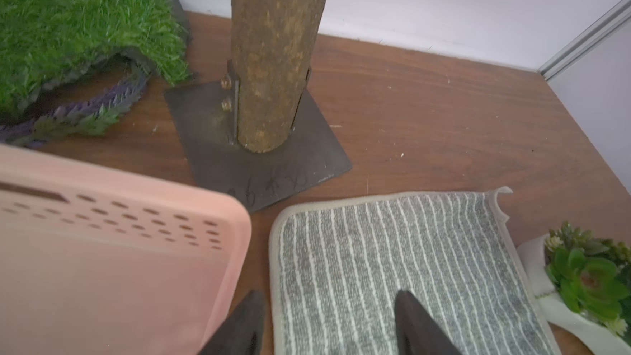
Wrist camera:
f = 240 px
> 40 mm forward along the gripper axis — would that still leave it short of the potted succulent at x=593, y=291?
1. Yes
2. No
1. Yes
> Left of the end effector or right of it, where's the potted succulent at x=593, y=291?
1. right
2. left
1. right
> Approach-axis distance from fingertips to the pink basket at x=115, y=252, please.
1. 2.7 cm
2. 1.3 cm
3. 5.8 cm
3. 5.8 cm
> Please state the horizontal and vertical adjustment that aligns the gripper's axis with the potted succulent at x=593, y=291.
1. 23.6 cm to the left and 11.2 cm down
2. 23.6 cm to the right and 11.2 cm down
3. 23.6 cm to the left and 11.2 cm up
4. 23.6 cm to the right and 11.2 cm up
2. 23.6 cm to the right and 11.2 cm down
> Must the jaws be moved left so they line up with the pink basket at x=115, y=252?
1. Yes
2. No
1. Yes
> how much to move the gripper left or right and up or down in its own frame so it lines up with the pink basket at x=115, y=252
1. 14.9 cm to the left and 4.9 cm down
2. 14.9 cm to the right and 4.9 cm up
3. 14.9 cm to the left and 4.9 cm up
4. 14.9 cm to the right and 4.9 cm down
1. 14.9 cm to the left and 4.9 cm down
